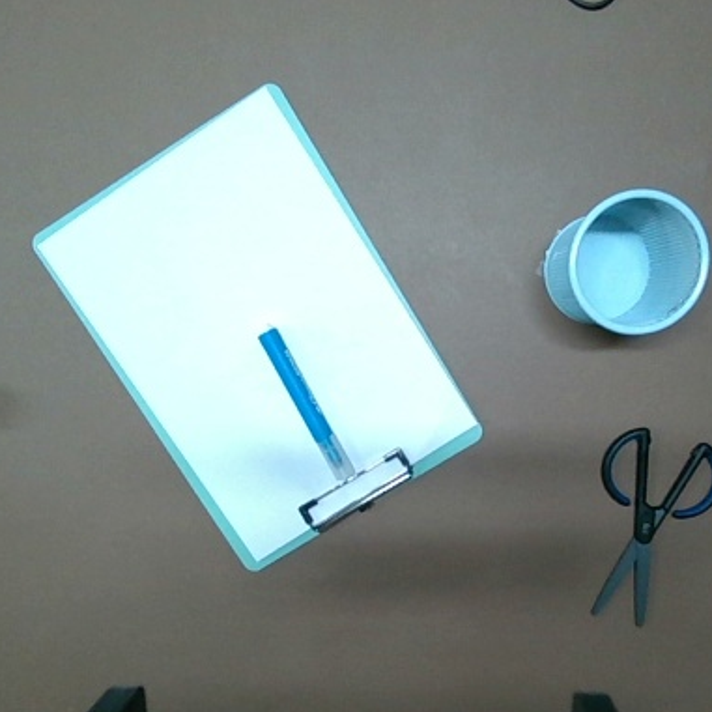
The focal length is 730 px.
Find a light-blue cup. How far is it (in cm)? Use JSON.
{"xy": [626, 266], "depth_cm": 54.7}
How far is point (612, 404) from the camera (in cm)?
56.9
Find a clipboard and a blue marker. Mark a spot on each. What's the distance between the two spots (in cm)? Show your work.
Clipboard: pixel (232, 238), depth ~ 54.7 cm
Blue marker: pixel (279, 352), depth ~ 54.6 cm
Difference across the image ~ 9.4 cm
Depth difference = 54.7 - 54.6 = 0.1 cm
Total distance = sqrt(difference across the image**2 + depth difference**2) = sqrt(9.4**2 + 0.1**2) = 9.4 cm
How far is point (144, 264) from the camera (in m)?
0.55
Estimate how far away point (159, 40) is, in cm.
52.6
